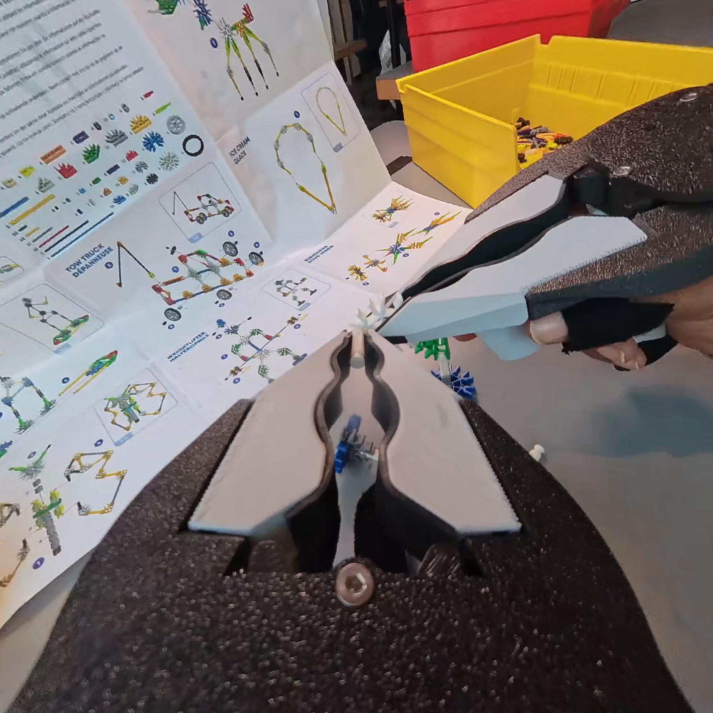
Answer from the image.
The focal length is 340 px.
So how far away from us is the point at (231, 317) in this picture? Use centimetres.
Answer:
Around 36.1 cm.
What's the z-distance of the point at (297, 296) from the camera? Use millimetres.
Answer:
365 mm.
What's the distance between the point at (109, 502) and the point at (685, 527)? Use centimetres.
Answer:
Close to 35.1 cm.
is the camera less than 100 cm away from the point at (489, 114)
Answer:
Yes
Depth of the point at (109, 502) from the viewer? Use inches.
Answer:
Approximately 9.4 in.
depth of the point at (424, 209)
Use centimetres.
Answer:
I'd estimate 43.3 cm.
